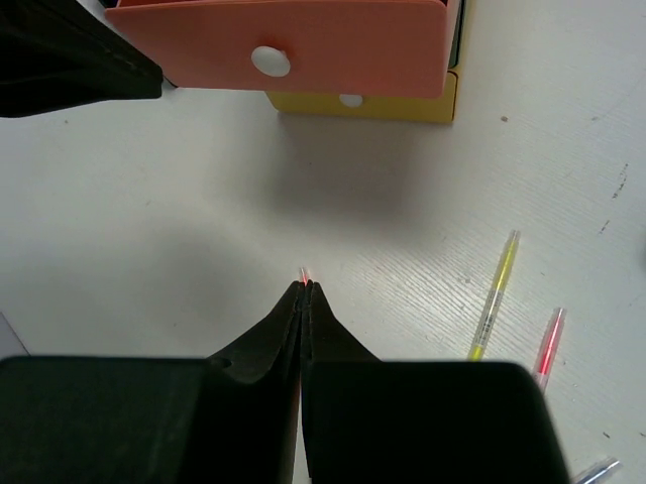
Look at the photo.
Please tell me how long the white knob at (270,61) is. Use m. 0.022 metres.
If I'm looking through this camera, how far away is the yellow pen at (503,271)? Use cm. 32.2 centimetres.
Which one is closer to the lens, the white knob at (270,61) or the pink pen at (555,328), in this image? The white knob.
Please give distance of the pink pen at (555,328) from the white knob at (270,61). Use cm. 27.7 centimetres.
